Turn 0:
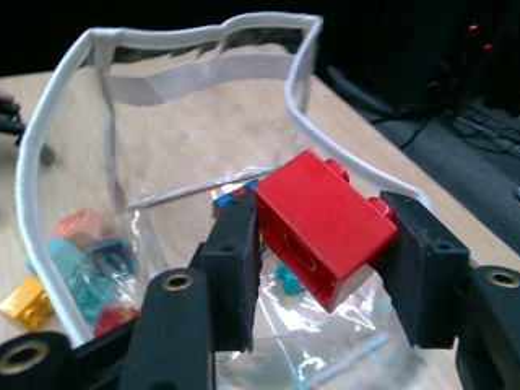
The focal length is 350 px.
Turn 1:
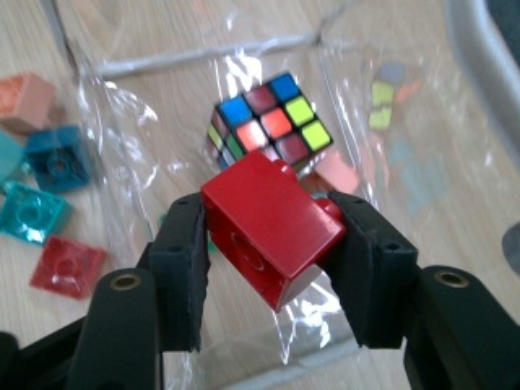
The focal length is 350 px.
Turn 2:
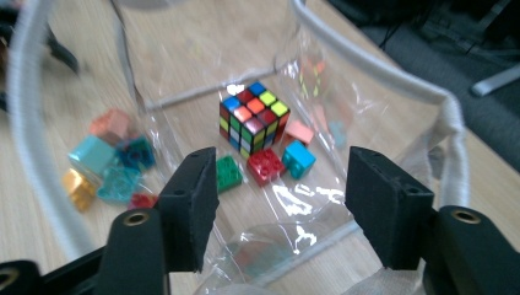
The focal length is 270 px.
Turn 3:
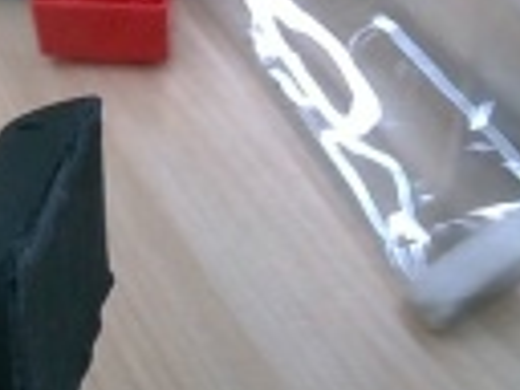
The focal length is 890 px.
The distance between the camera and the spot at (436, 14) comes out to 9.1 in.
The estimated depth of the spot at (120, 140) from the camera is 8.1 in.
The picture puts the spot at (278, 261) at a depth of 7.6 in.
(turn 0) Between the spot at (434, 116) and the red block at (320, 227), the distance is 76.7 in.
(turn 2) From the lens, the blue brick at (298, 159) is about 11.4 in away.
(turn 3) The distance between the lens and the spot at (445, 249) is 7.7 in.
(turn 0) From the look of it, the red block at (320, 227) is 3.3 in from the camera.
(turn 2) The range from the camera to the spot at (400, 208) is 2.7 in.
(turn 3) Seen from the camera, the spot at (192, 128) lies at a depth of 8.3 in.
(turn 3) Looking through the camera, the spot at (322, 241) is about 7.7 in away.
